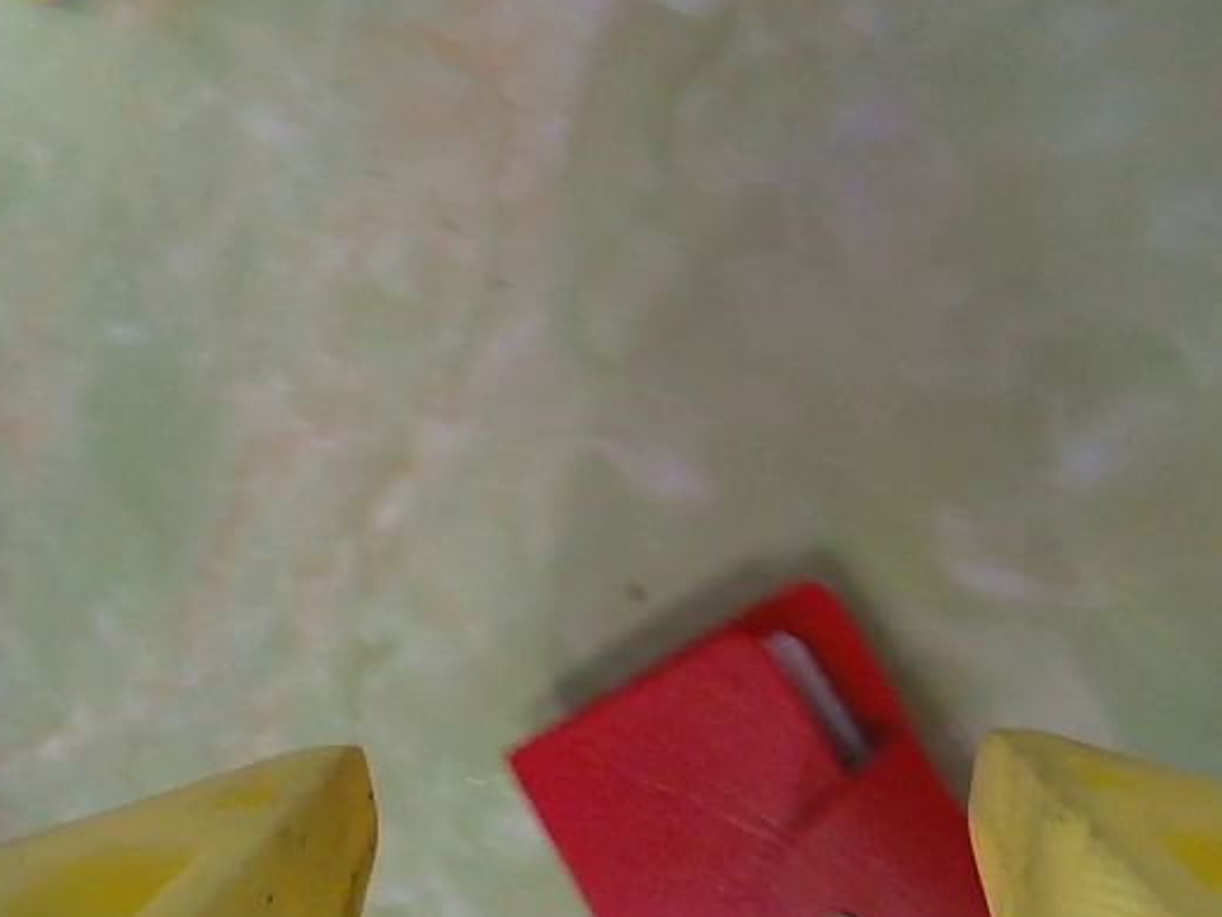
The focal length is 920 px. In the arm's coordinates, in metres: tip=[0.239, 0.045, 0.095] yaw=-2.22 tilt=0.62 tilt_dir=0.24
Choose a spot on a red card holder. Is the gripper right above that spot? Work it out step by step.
Red card holder: pixel (713, 828)
Where the gripper would land: (893, 599)
Offset right in the image ≈ -0.030 m
Offset up in the image ≈ -0.043 m
Image right, in the arm's axes = (cos(yaw), sin(yaw)) = (cos(-2.22), sin(-2.22)) = (-0.605, -0.797)
Image up, in the arm's axes = (-sin(yaw), cos(yaw)) = (0.797, -0.605)
Move = offset right × image right + offset up × image up = -0.030 × (-0.605, -0.797) + (-0.043) × (0.797, -0.605) = (-0.016, 0.050) m
Goal = tip + move = (0.239, 0.045) + (-0.016, 0.050) = (0.223, 0.095) m
Length of the move = √((-0.016)² + 0.050²) = 0.052 m
Lined up (within 0.02 m)? 0.052 ≥ 0.02, so no
